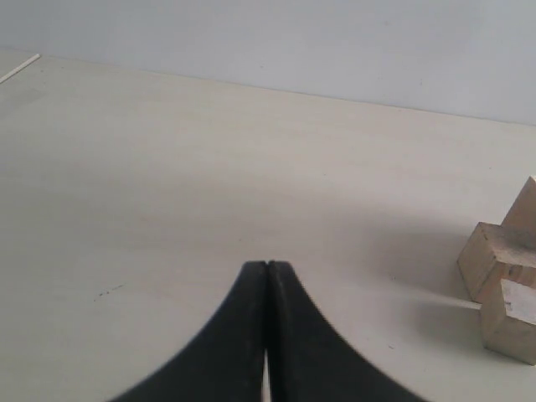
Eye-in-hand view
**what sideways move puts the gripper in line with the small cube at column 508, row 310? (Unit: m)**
Right 0.172 m.

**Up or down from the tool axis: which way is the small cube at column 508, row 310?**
Down.

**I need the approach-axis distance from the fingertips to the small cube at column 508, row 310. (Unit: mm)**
Approx. 146 mm.

